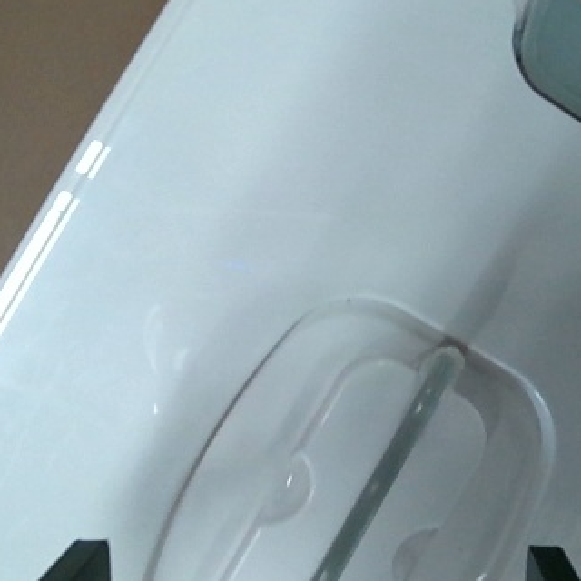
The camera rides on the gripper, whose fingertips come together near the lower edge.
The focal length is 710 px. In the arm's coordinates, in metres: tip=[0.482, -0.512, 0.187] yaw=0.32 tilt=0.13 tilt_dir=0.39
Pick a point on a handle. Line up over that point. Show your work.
Handle: pixel (364, 514)
Going straight down, the gripper lands at: (310, 488)
Error right in the picture ≈ 0.016 m
Error up in the picture ≈ -0.009 m
Picture right, in the arm's axes = (cos(yaw), sin(yaw)) = (cos(0.32), sin(0.32)) = (0.949, 0.315)
Picture up, in the arm's axes = (-sin(yaw), cos(yaw)) = (-0.315, 0.949)
Move = error right * picture right + error up * picture up = 0.016 * (0.949, 0.315) + (-0.009) * (-0.315, 0.949) = (0.018, -0.004) m
Target = tip + move = (0.482, -0.512) + (0.018, -0.004) = (0.500, -0.516) m
Distance to move = sqrt(0.018^2 + (-0.004)^2) = 0.018 m
Lined up before moving (within 0.02 m)? 0.018 < 0.02, so yes
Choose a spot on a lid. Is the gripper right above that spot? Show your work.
Lid: pixel (325, 178)
Going straight down, the gripper lands at: (310, 488)
Error right in the picture ≈ 0.007 m
Error up in the picture ≈ 0.092 m
Picture right, in the arm's axes = (cos(yaw), sin(yaw)) = (cos(0.32), sin(0.32)) = (0.949, 0.315)
Picture up, in the arm's axes = (-sin(yaw), cos(yaw)) = (-0.315, 0.949)
Move = error right * picture right + error up * picture up = 0.007 * (0.949, 0.315) + 0.092 * (-0.315, 0.949) = (-0.022, 0.090) m
Target = tip + move = (0.482, -0.512) + (-0.022, 0.090) = (0.460, -0.422) m
Distance to move = sqrt((-0.022)^2 + 0.090^2) = 0.093 m
Lined up (within 0.02 m)? 0.093 >= 0.02, so no
